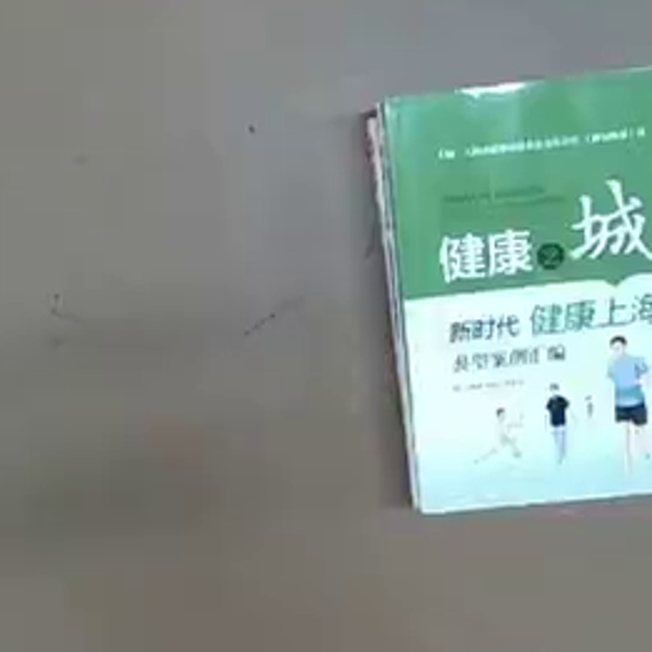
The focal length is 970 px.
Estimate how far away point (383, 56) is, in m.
0.57
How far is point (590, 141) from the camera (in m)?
0.53
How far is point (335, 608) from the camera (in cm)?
61.4
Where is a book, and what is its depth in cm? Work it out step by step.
Location: (540, 203)
Edge pixels: (530, 83), (568, 501)
Apparent size = sqrt((568 - 530)**2 + (501 - 83)**2) = 420 px
True size ~ 23.8 cm
Depth = focal length * true size / apparent size = 970 * 23.8 / 420 = 55.0 cm
